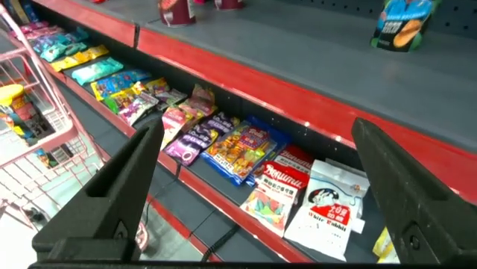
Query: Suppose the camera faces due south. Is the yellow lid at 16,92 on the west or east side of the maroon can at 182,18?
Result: east
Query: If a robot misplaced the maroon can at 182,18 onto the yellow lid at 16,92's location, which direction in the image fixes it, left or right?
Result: right
